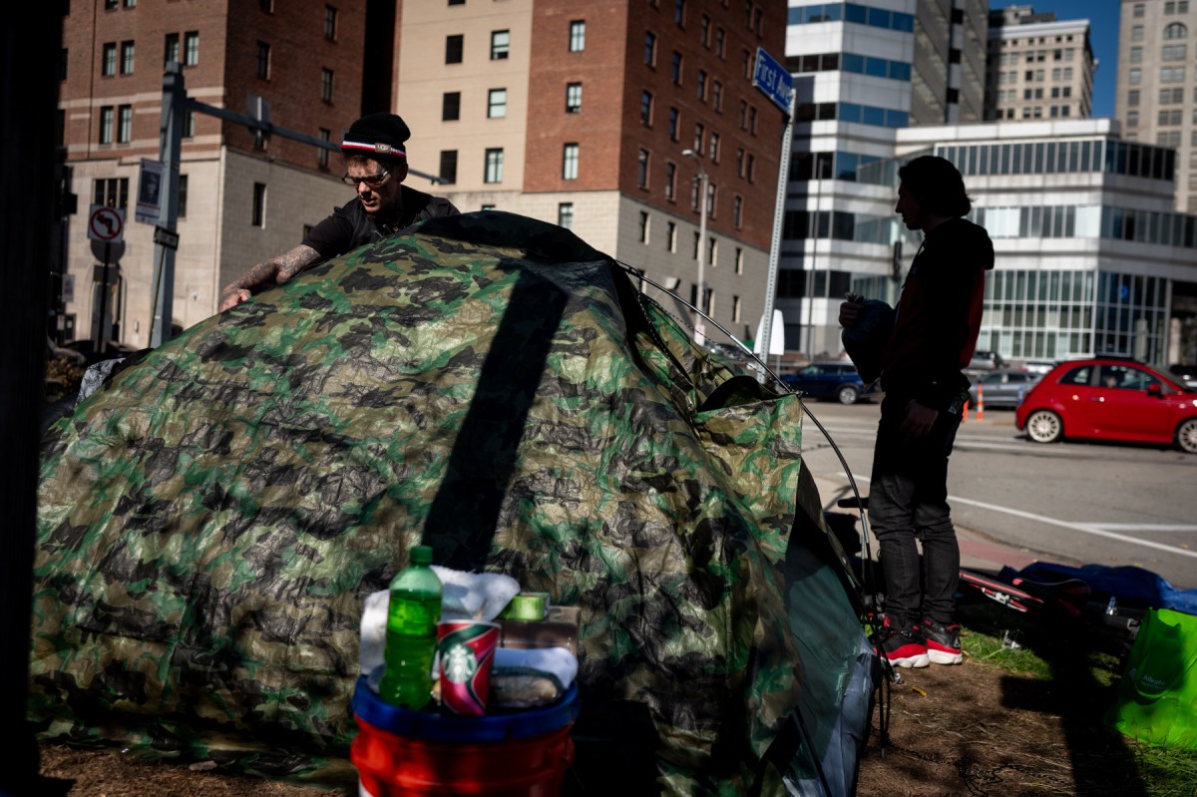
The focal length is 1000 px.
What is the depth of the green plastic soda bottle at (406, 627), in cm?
190.8
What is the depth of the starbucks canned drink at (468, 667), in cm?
186.7
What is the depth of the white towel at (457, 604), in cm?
217.8
